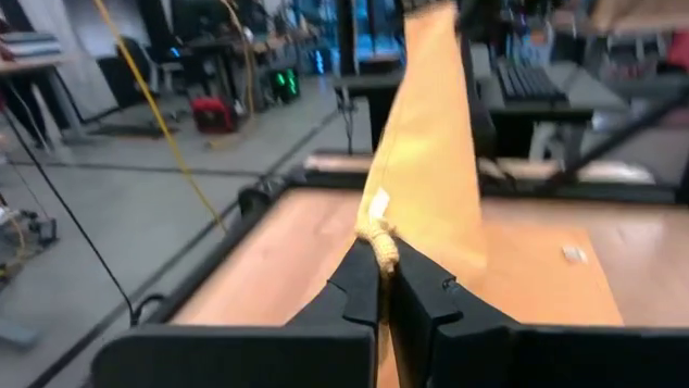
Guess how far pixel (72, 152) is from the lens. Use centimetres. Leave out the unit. 429.1
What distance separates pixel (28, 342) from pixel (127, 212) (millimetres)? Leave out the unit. 1297
